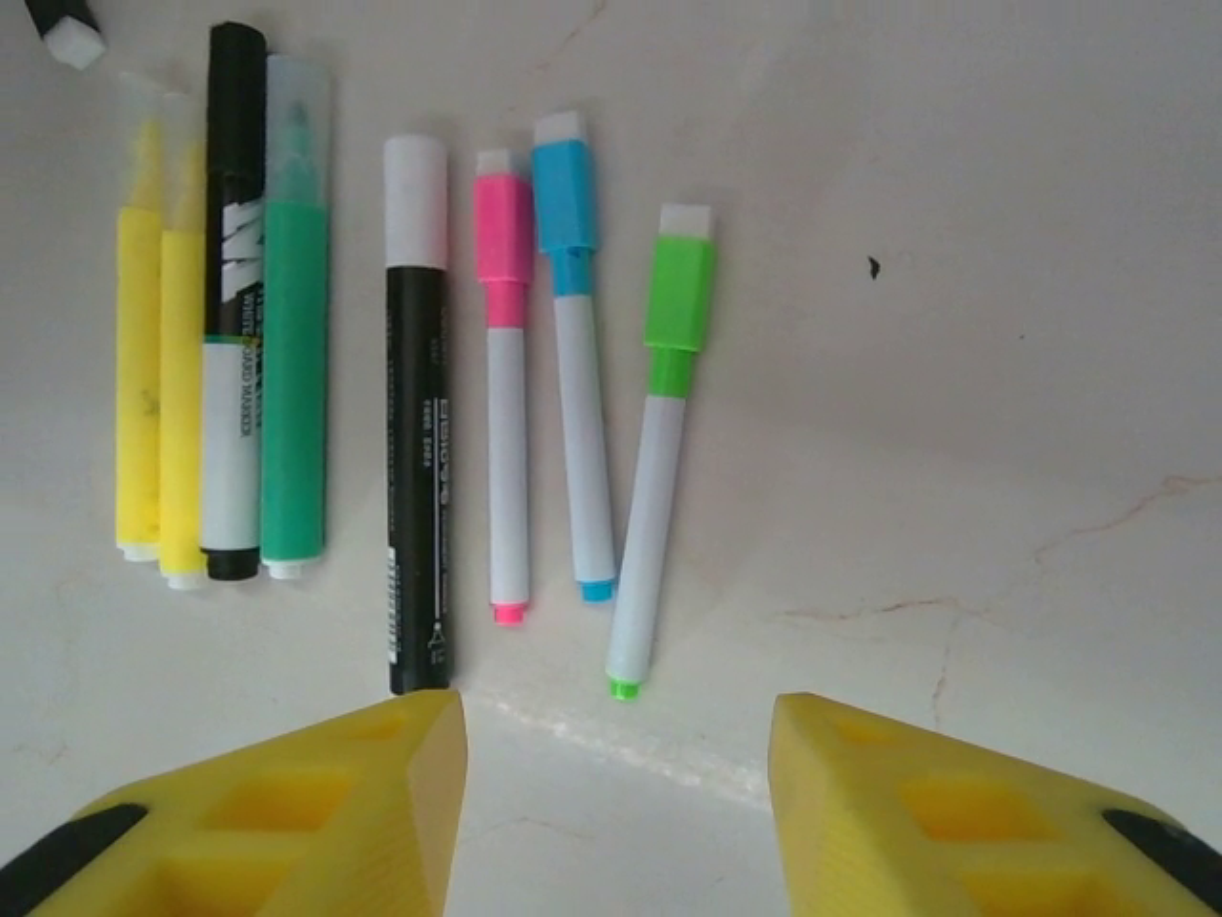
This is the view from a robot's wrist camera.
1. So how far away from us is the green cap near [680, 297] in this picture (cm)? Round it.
~16 cm
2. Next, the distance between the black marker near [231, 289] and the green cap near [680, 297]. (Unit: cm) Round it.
~12 cm
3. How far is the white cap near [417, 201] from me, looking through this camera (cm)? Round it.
~18 cm
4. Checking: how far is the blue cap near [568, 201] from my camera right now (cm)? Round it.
~17 cm
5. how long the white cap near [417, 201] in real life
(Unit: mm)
~31 mm
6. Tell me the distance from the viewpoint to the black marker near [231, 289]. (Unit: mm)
~194 mm
